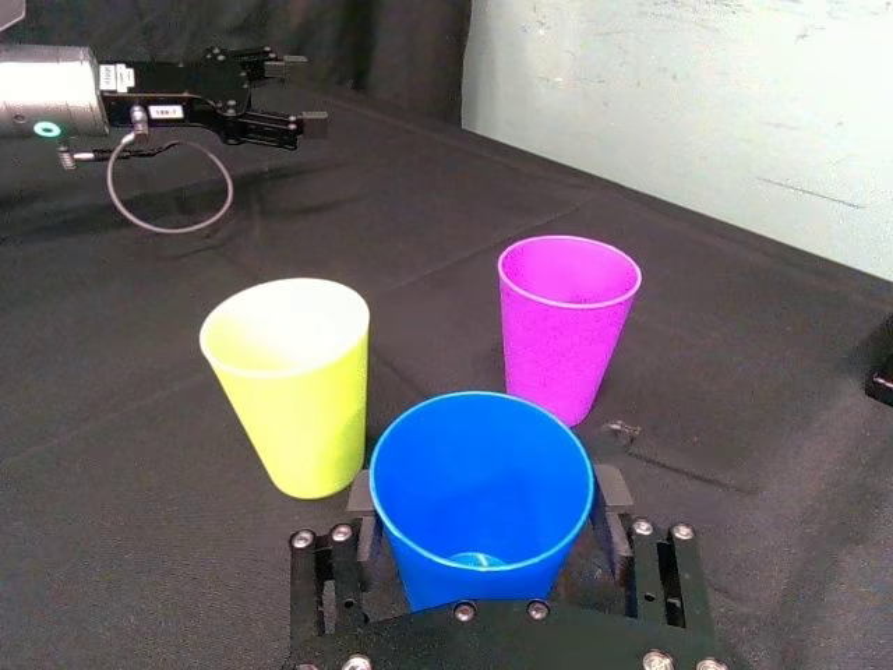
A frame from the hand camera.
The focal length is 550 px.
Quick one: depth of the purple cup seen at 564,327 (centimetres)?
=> That's 22.8 centimetres.
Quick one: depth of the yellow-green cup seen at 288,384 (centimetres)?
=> That's 19.2 centimetres.
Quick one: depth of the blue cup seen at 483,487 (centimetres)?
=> That's 19.5 centimetres.
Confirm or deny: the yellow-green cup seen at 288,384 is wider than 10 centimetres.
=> no
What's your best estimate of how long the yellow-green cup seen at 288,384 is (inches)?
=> Probably 3.7 inches.
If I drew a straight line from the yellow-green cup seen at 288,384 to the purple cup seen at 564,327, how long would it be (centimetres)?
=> I get 11.2 centimetres.
